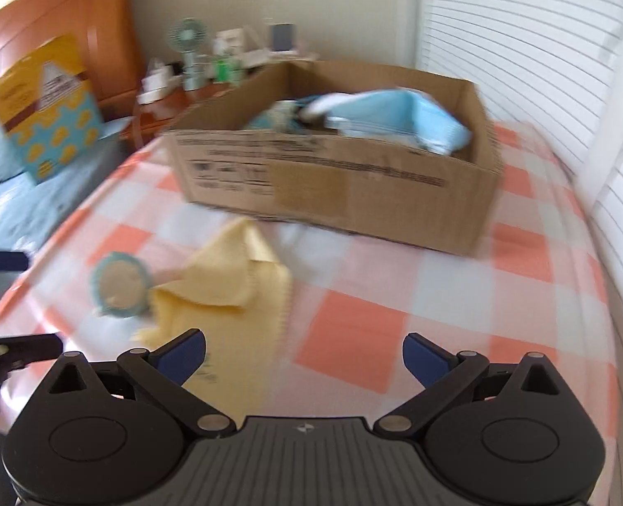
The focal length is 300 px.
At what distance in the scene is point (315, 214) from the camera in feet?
0.753

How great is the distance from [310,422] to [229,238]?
0.196 meters

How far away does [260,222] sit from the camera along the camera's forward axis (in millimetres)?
249

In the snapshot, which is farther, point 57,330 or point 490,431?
point 57,330

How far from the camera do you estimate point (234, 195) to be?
24.1 cm

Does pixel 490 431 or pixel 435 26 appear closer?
pixel 490 431

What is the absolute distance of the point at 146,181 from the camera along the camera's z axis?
12.24 inches

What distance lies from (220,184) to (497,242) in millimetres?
230

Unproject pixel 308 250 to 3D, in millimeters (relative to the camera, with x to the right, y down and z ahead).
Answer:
(-2, -2, 227)

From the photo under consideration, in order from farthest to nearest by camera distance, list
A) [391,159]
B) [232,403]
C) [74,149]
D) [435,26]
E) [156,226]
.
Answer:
1. [435,26]
2. [74,149]
3. [156,226]
4. [391,159]
5. [232,403]

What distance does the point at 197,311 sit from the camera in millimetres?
192

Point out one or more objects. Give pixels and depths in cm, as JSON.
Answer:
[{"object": "box", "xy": [336, 178], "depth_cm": 19.7}]

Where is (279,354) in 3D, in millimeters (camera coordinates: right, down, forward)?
(-19, 59, 174)

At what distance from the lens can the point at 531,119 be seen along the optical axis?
386 millimetres

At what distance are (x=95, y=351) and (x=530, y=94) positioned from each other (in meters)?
0.660

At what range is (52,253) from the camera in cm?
24.7

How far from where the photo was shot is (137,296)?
180mm

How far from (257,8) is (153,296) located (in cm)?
94.6
